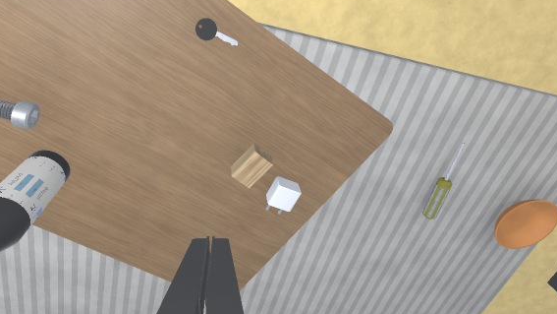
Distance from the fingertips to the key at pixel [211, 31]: 11.4 inches.
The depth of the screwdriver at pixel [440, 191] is 18.0 inches.
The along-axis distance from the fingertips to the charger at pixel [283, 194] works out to 10.7 inches.
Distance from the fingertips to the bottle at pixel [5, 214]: 12.0 inches.
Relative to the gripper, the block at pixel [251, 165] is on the right.
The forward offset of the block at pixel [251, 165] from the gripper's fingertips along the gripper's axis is 10.7 inches.
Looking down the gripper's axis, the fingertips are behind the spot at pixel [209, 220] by 11.6 inches.
